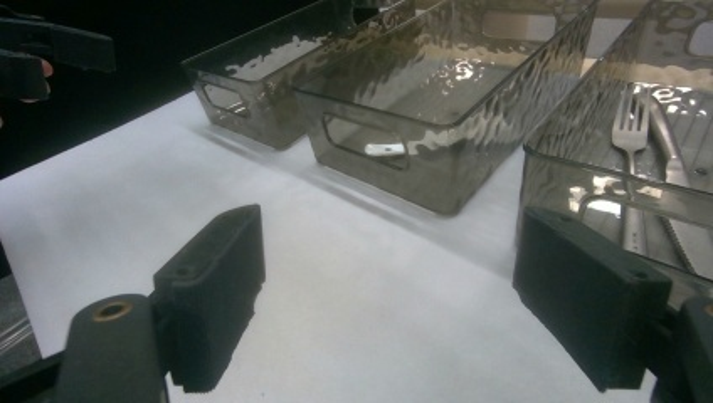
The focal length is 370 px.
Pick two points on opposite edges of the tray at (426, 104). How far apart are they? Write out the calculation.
Actual span ≈ 27.0 cm
Edge pixels: (339, 170), (591, 25)
Span in the image = sqrt((591 - 339)^2 + (170 - 25)^2) = 291 px
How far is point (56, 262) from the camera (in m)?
0.31
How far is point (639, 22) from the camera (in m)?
0.30
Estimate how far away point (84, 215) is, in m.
0.35
